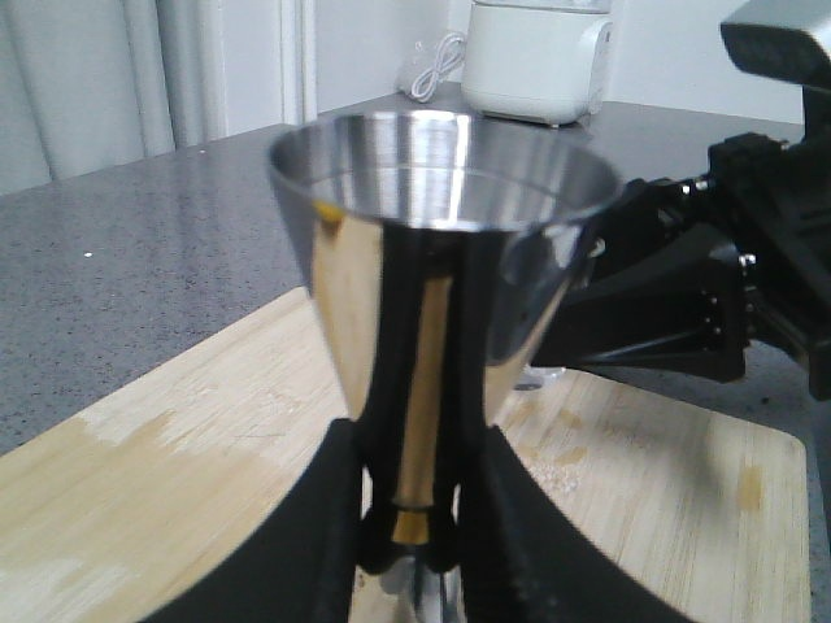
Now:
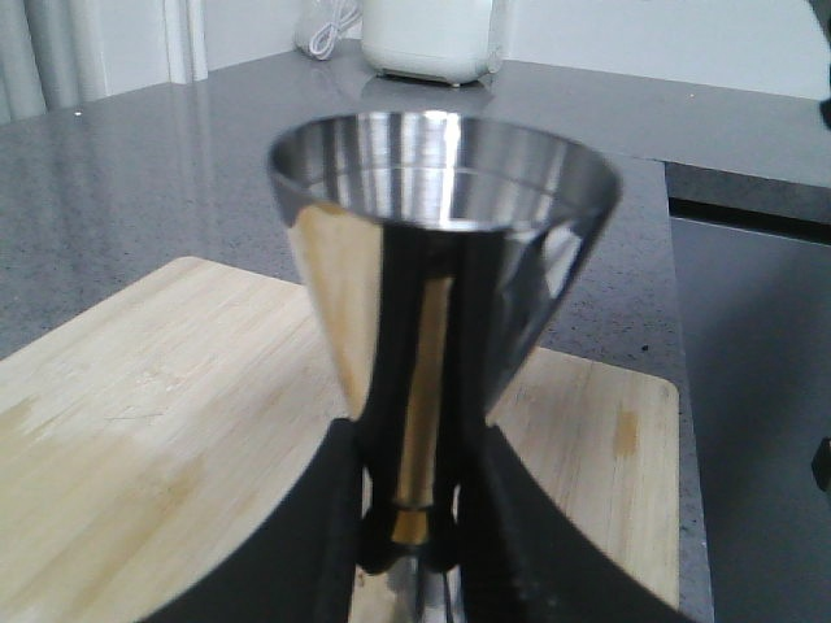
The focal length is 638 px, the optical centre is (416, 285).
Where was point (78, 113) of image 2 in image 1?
[202, 151]
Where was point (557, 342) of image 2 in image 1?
[669, 388]
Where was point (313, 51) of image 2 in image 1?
[415, 94]
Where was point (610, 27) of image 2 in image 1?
[716, 68]
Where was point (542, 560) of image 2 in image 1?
on the gripper
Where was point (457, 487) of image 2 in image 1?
on the gripper
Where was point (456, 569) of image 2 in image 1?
on the gripper
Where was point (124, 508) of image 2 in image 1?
[252, 521]
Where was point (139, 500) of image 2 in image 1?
hidden
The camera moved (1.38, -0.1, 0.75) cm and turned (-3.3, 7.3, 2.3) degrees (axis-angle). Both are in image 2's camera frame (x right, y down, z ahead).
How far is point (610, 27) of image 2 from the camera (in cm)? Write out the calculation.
Same point in image 1: (716, 68)
Lens distortion: small
With the camera's turn undone = (716, 68) rotated by (3.3, -7.3, -2.3) degrees = (618, 28)
Shift in x = 618 - 610 = 8 px, too small to triangulate
Depth ≈ 118.9 cm
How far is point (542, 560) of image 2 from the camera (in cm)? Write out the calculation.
Same point in image 1: it moves with the camera, so can't triangulate
Depth ≈ 6.8 cm
